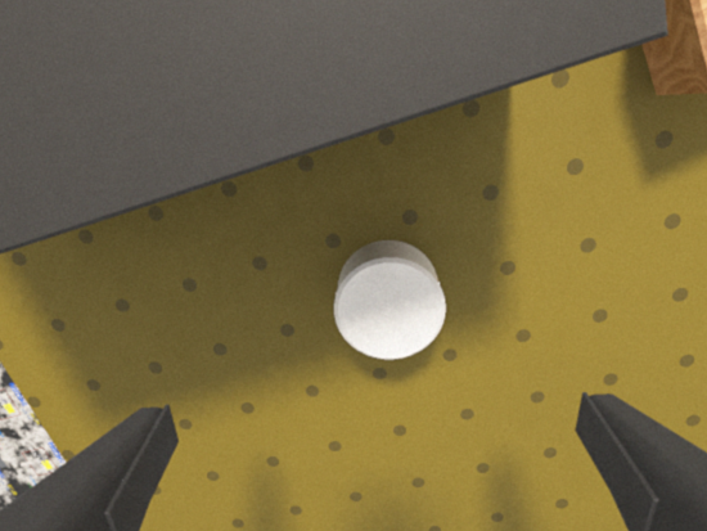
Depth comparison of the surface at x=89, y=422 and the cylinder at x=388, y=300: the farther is the surface at x=89, y=422.
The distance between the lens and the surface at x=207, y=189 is 18 cm.
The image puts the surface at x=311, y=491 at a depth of 22 cm.
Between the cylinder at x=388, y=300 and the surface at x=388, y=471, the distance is 10 cm.
